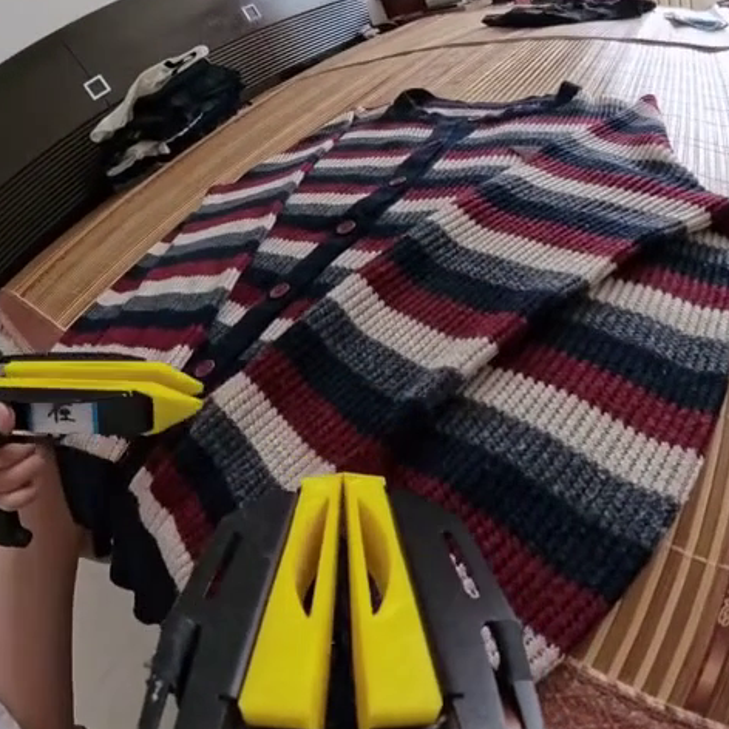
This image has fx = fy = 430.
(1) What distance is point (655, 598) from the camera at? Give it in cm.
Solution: 14.8 centimeters
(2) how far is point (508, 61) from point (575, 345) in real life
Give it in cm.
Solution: 82.9 centimeters
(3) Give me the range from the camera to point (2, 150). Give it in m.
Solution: 1.129 meters
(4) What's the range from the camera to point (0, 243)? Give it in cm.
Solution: 120.2 centimeters
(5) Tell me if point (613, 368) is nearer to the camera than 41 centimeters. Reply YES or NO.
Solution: YES
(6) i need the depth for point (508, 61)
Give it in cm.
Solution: 76.5 centimeters
